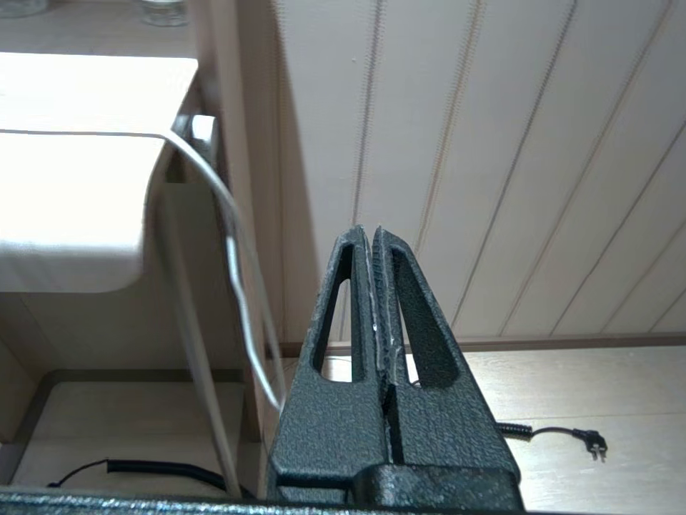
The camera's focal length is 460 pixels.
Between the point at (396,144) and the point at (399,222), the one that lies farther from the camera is the point at (399,222).
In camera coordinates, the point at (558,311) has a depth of 37.6 in.
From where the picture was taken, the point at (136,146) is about 11.4 in away.
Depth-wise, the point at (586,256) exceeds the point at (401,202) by 4.8 in.
